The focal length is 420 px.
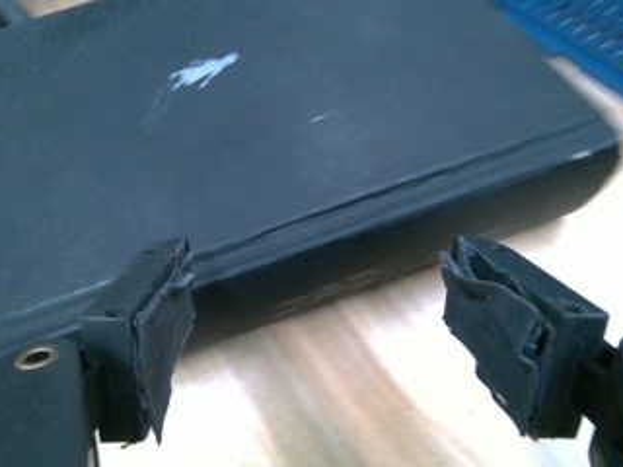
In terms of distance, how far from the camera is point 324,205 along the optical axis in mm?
116

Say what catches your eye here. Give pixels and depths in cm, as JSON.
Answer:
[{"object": "book", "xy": [213, 146], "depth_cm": 12.9}]

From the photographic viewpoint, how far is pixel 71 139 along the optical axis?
13.5cm

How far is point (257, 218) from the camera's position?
11.5 centimetres

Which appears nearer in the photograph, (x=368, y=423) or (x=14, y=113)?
(x=368, y=423)

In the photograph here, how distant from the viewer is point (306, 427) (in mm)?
123

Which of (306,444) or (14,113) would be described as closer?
(306,444)

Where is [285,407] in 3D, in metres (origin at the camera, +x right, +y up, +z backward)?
(-0.008, -0.052, -0.126)

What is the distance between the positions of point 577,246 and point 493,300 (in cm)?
9.3

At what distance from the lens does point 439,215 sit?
4.66 inches

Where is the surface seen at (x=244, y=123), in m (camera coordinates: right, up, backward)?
(-0.021, 0.035, -0.133)

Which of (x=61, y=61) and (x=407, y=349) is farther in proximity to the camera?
(x=61, y=61)

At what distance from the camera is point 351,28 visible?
0.497ft

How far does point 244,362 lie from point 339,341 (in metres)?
0.031

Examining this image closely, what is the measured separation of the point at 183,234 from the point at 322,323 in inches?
2.12

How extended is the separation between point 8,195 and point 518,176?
0.493ft

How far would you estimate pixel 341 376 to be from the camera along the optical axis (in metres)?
0.130

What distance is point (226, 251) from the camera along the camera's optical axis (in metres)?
0.111
